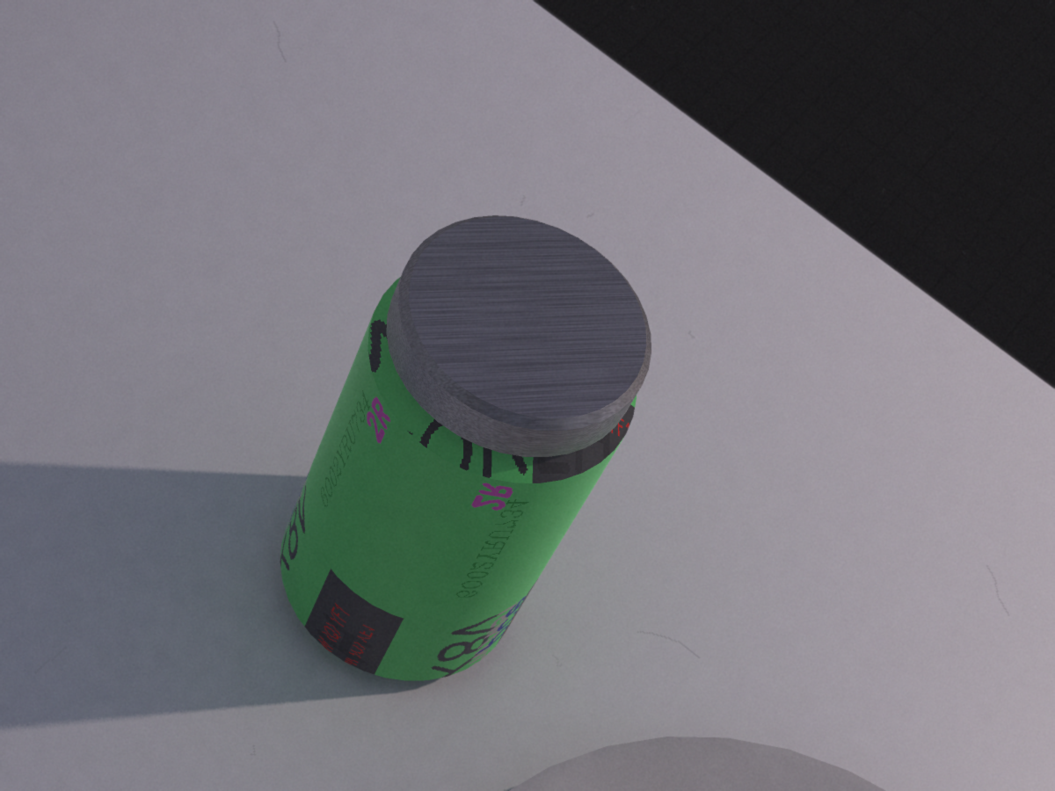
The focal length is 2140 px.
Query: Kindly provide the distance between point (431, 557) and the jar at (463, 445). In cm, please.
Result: 4.2 centimetres
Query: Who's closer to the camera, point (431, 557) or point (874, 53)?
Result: point (431, 557)
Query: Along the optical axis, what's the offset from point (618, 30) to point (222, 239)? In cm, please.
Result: -123.8 centimetres
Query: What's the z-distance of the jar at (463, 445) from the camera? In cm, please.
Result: 48.5 centimetres
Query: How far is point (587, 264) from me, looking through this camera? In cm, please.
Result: 50.5 centimetres
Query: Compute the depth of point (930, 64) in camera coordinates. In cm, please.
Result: 197.6 centimetres
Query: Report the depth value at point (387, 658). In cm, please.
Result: 55.6 centimetres
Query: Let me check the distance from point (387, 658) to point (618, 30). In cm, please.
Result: 138.1 centimetres
